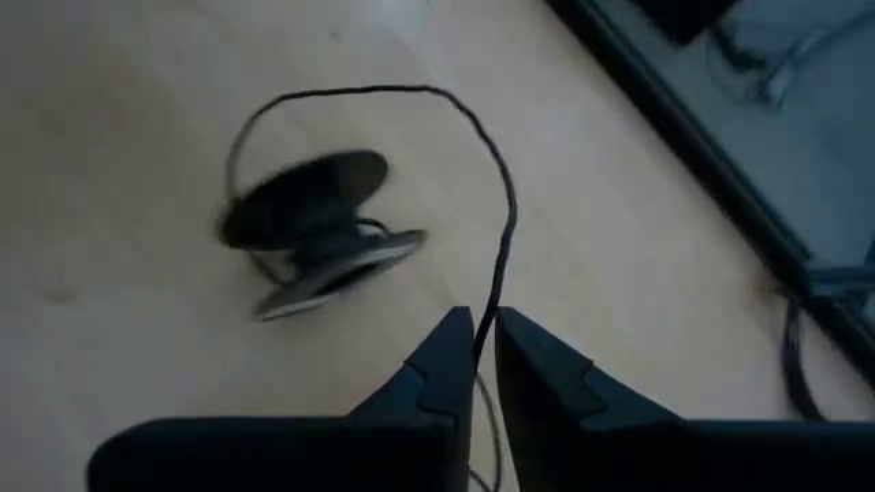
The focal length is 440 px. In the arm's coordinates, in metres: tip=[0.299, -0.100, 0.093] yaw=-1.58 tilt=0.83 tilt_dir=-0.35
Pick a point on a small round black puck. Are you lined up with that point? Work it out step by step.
Small round black puck: at (315, 234)
Going straight down, the gripper lands at: (388, 373)
Error right in the picture ≈ -0.039 m
Error up in the picture ≈ 0.040 m
Picture right, in the arm's axes = (cos(yaw), sin(yaw)) = (cos(-1.58), sin(-1.58)) = (-0.009, -1.000)
Picture up, in the arm's axes = (-sin(yaw), cos(yaw)) = (1.000, -0.009)
Move = error right * picture right + error up * picture up = -0.039 * (-0.009, -1.000) + 0.040 * (1.000, -0.009) = (0.040, 0.039) m
New position = tip + move = (0.299, -0.100) + (0.040, 0.039) = (0.339, -0.061) m
Length of the move = sqrt(0.040^2 + 0.039^2) = 0.056 m
Lined up (within 0.02 m)? 0.056 >= 0.02, so no
